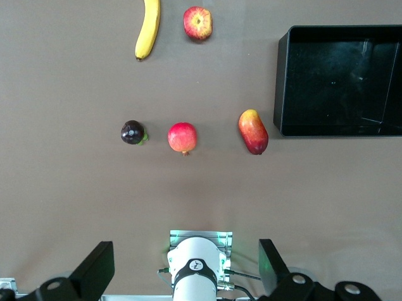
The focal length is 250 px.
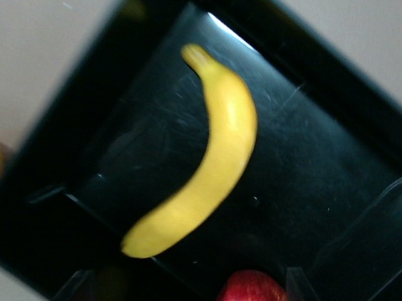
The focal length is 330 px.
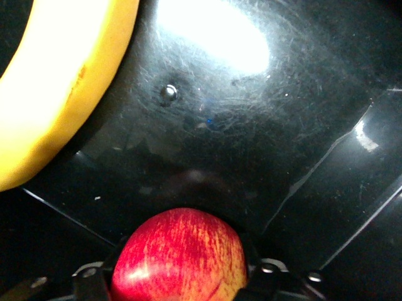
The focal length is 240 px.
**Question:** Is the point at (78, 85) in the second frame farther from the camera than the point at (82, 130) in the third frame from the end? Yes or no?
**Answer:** no

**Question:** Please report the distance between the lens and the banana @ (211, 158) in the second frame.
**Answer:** roughly 25.3 cm

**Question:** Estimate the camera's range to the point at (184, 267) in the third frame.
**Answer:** roughly 10.6 cm

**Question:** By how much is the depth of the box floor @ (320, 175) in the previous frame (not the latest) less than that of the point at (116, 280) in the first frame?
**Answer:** 54.7 cm

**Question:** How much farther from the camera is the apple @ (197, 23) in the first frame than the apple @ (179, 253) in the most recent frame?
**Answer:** 43.9 cm

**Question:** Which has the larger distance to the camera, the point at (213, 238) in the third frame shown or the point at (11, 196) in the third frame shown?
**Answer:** the point at (11, 196) in the third frame shown

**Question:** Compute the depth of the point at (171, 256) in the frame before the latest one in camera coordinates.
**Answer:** roughly 31.6 cm

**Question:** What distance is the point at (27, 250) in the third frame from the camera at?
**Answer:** roughly 14.2 cm

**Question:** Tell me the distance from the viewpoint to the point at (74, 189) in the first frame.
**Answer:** roughly 73.2 cm

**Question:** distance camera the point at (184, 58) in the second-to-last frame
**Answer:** roughly 26.9 cm

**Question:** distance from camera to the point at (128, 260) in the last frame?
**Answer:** roughly 11.1 cm

